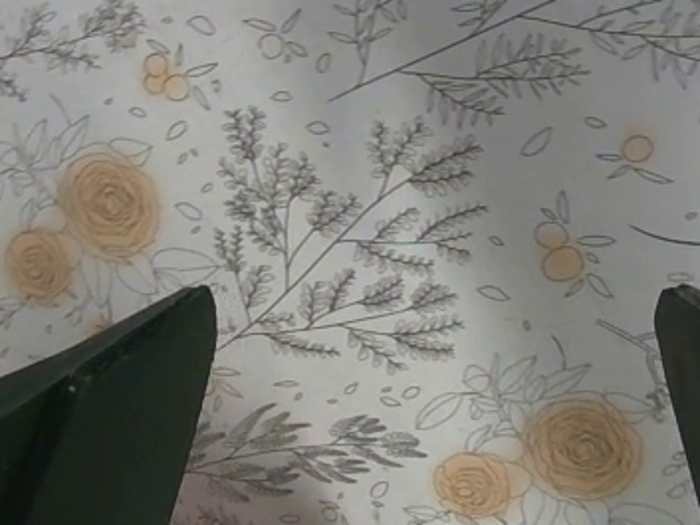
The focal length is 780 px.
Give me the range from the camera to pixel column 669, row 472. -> 0.25 meters
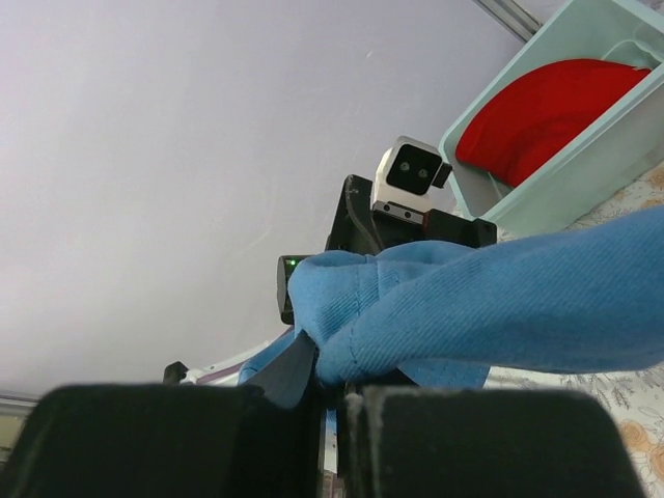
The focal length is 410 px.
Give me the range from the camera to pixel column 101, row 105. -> 0.63 meters
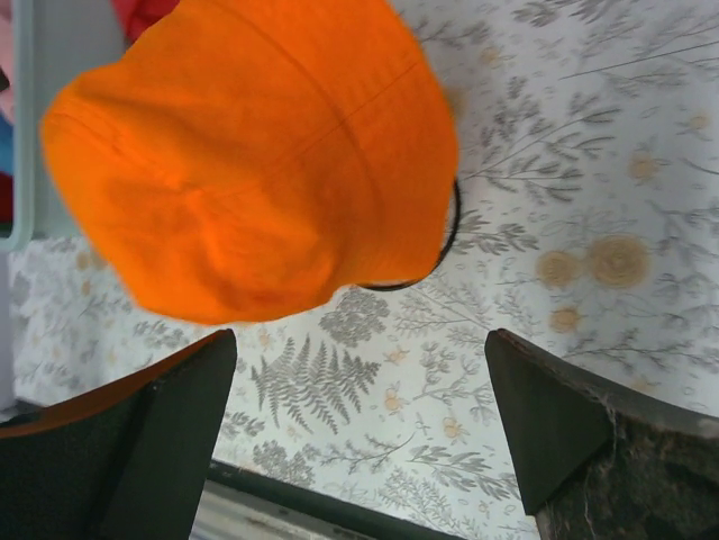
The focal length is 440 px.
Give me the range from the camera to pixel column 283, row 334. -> 0.46 meters
